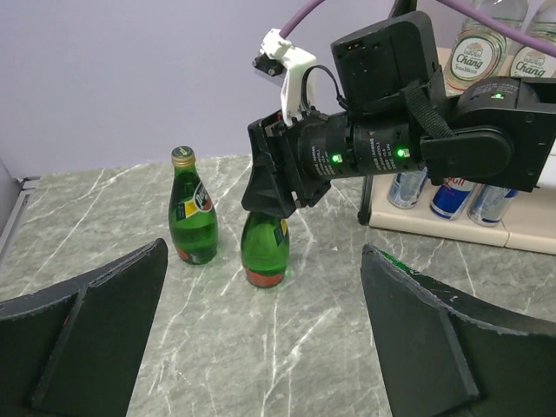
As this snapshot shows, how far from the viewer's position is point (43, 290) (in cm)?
9.1

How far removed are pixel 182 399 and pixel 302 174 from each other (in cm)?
28.9

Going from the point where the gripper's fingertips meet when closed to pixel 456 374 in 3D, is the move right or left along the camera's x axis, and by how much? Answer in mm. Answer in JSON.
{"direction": "right", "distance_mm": 43}

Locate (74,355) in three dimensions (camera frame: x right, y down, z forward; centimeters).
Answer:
(-5.0, 3.6, 8.2)

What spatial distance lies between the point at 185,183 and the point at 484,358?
404 millimetres

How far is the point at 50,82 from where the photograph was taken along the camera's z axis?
566mm

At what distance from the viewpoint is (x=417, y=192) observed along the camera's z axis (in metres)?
0.573

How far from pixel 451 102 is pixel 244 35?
424 mm

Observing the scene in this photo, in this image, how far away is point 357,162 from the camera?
29.3cm

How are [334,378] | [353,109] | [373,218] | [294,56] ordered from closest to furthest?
[353,109]
[294,56]
[334,378]
[373,218]

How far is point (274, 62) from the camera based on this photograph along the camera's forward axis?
306mm

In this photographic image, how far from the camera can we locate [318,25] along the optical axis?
0.598m

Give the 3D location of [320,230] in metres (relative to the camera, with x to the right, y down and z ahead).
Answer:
(0.074, 0.034, 0.585)

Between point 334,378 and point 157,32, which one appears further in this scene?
point 157,32

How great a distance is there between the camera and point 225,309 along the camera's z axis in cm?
46.8

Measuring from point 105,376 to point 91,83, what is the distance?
2.016 ft

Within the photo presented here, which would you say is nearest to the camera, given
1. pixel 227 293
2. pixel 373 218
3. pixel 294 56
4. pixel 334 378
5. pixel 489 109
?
pixel 489 109

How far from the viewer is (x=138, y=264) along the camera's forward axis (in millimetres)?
120

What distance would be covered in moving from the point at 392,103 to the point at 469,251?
1.372 ft

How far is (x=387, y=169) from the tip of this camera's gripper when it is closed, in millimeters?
177

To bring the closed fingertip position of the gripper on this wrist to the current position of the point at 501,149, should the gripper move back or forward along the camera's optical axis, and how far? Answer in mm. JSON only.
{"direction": "forward", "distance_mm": 66}

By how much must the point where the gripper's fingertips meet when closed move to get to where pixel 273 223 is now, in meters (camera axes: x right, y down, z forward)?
(0.001, -0.002, 0.269)

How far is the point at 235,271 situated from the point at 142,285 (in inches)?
15.61

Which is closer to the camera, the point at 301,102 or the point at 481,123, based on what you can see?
the point at 481,123

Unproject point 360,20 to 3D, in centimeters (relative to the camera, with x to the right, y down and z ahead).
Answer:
(15.0, -34.2, 60.6)

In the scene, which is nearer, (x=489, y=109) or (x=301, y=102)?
(x=489, y=109)

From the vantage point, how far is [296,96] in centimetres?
31.4
